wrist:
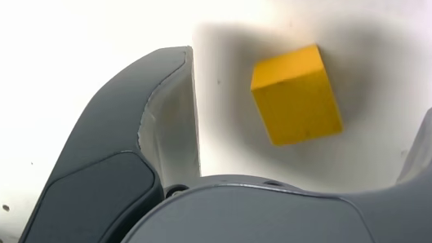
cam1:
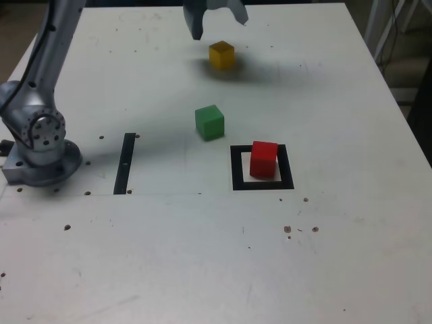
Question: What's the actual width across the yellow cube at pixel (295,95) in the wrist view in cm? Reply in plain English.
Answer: Maybe 4.1 centimetres.

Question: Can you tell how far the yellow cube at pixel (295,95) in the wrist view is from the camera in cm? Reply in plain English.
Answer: Approximately 17.9 centimetres.

